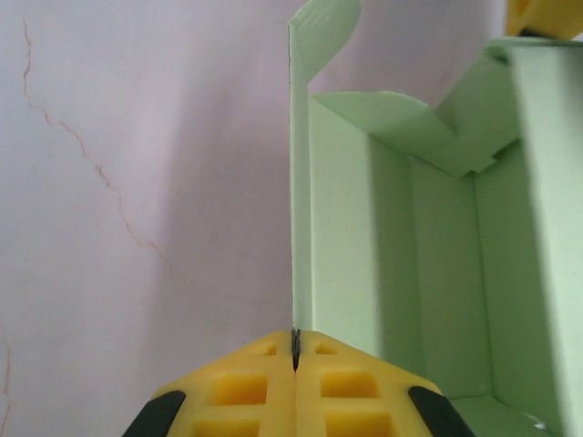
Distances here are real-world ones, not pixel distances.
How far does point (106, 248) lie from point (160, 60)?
0.134 meters

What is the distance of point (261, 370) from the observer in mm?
71

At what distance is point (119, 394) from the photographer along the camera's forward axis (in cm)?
20.9

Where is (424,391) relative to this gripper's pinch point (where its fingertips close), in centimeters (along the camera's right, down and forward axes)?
(2.1, -0.5, -3.2)

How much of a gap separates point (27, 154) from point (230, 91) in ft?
0.474

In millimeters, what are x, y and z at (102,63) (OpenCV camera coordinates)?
(-134, -110, 251)

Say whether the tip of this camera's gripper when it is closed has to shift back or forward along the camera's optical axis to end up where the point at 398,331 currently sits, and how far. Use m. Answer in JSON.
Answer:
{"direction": "forward", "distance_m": 0.087}

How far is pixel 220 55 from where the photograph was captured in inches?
9.70

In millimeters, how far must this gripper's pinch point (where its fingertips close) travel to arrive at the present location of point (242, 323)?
126

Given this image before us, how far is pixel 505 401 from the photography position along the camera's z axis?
0.181 meters

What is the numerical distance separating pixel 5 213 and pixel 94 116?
8.6 centimetres

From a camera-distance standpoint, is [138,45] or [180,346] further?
[138,45]

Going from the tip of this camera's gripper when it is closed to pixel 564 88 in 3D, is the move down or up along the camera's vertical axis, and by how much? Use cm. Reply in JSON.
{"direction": "up", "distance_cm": 7.8}

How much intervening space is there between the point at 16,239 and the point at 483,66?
280 mm

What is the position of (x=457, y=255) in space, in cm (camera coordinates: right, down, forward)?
(9.4, 2.1, 20.2)

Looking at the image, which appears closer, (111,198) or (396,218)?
(396,218)

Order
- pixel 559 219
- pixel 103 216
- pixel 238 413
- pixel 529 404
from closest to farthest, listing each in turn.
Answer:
1. pixel 238 413
2. pixel 559 219
3. pixel 529 404
4. pixel 103 216

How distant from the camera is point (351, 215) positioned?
0.175 metres

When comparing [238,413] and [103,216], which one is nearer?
[238,413]

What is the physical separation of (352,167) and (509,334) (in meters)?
0.119

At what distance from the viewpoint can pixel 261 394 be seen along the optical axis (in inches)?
2.80

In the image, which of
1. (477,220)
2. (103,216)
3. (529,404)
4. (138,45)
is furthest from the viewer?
(138,45)

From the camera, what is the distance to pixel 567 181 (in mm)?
112

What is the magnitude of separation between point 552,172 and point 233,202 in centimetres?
16.5

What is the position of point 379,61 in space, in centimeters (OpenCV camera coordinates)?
(5.8, -10.5, 23.8)

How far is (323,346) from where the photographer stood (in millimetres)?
82

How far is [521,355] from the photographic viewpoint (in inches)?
6.88
